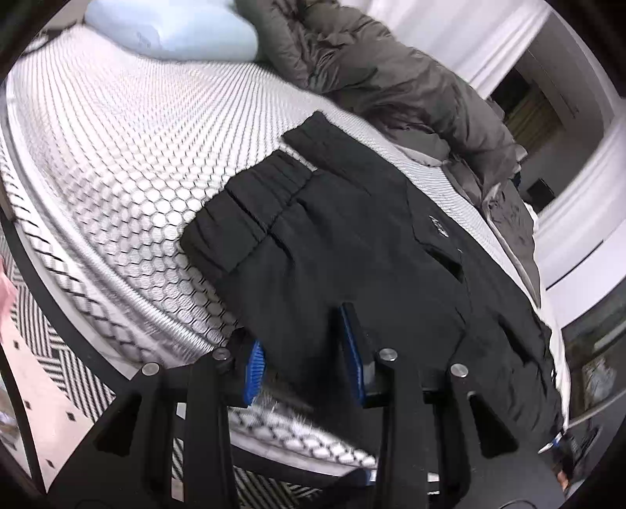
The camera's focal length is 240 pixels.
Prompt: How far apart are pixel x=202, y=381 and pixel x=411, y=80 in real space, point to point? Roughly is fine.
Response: 78 cm

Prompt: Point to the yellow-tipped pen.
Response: not visible

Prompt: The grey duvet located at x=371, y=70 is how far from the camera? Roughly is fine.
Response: 52 cm

